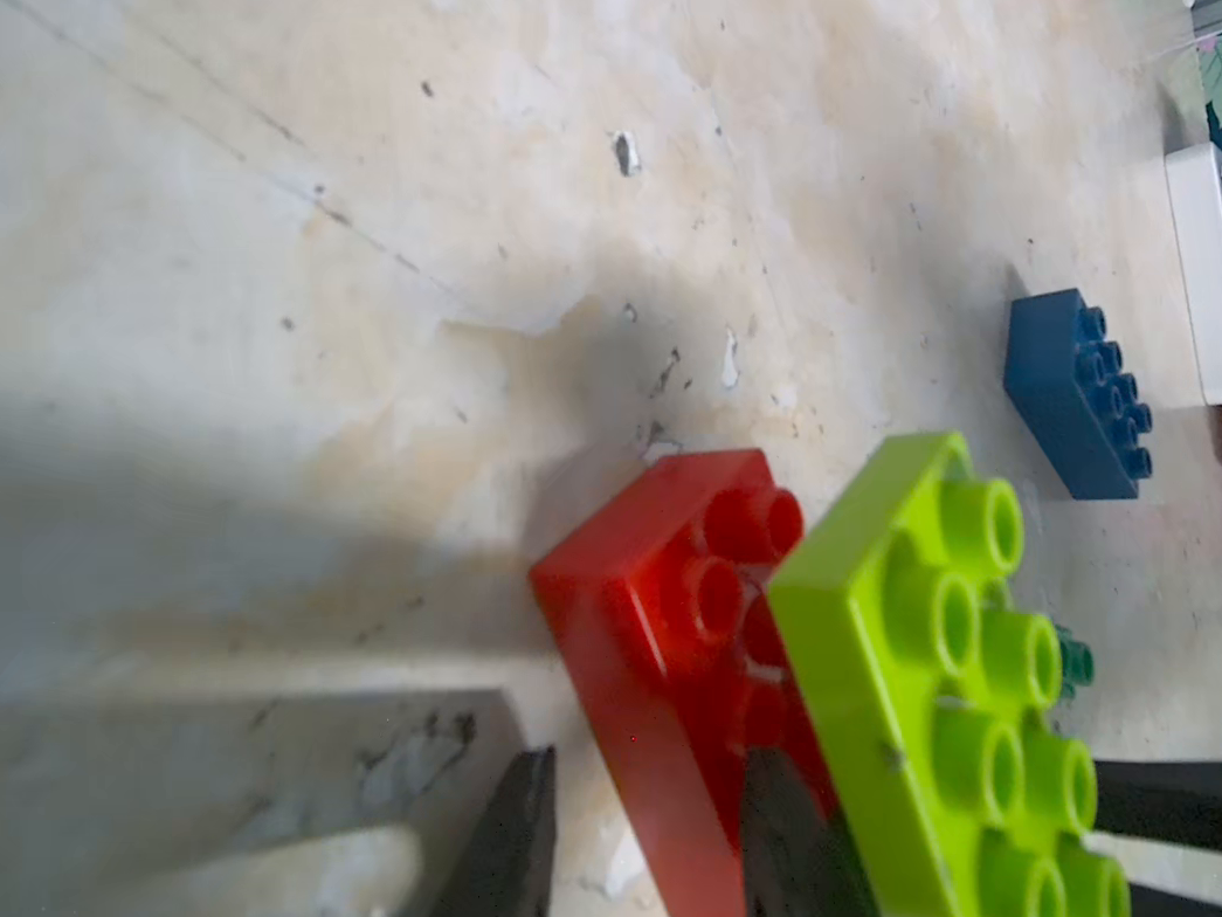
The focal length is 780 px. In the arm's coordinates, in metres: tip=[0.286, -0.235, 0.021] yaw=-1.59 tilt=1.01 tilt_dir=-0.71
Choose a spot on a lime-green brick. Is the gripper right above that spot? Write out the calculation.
Lime-green brick: pixel (925, 669)
Spot straight below the gripper: (655, 788)
Error right in the image ≈ -0.002 m
Error up in the image ≈ 0.017 m
Image right, in the arm's axes = (cos(yaw), sin(yaw)) = (cos(-1.59), sin(-1.59)) = (-0.019, -1.000)
Image up, in the arm's axes = (-sin(yaw), cos(yaw)) = (1.000, -0.019)
Move = error right × image right + error up × image up = -0.002 × (-0.019, -1.000) + 0.017 × (1.000, -0.019) = (0.017, 0.002) m
Target = tip + move = (0.286, -0.235) + (0.017, 0.002) = (0.303, -0.233) m
Distance to move = √(0.017² + 0.002²) = 0.017 m
Lined up (within 0.02 m)? 0.017 < 0.02, so yes
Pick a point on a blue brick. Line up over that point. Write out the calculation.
Blue brick: pixel (1074, 391)
Spot straight below the gripper: (655, 788)
Error right in the image ≈ 0.153 m
Error up in the image ≈ 0.066 m
Image right, in the arm's axes = (cos(yaw), sin(yaw)) = (cos(-1.59), sin(-1.59)) = (-0.019, -1.000)
Image up, in the arm's axes = (-sin(yaw), cos(yaw)) = (1.000, -0.019)
Move = error right × image right + error up × image up = 0.153 × (-0.019, -1.000) + 0.066 × (1.000, -0.019) = (0.063, -0.154) m
Target = tip + move = (0.286, -0.235) + (0.063, -0.154) = (0.349, -0.389) m
Distance to move = √(0.063² + (-0.154)²) = 0.166 m
Lined up to begin with (within 0.02 m)? 0.166 ≥ 0.02, so no
